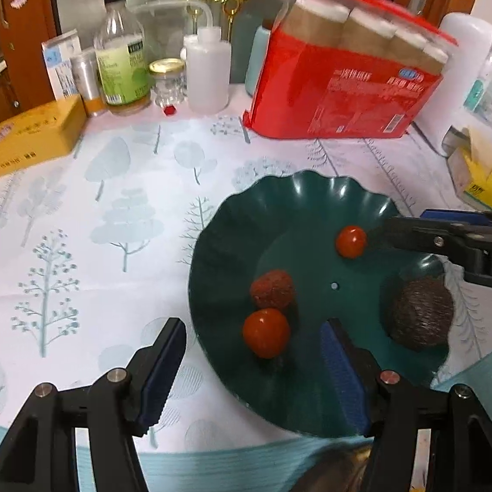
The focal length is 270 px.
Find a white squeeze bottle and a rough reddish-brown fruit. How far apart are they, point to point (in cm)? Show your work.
White squeeze bottle: at (207, 72), depth ≈ 29.4 cm
Rough reddish-brown fruit: at (272, 288), depth ≈ 18.9 cm
Difference in the image plane ≈ 27.9 cm
Depth difference = 29.4 − 18.9 = 10.5 cm
Distance = √(difference in the image plane² + depth difference²) = √(27.9² + 10.5²) = 29.8 cm
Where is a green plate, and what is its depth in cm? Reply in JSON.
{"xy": [343, 197], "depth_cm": 26.1}
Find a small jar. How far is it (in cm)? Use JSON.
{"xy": [167, 81], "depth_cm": 31.7}
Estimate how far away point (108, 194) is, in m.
0.258
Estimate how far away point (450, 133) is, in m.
0.329
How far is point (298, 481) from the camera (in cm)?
13.7
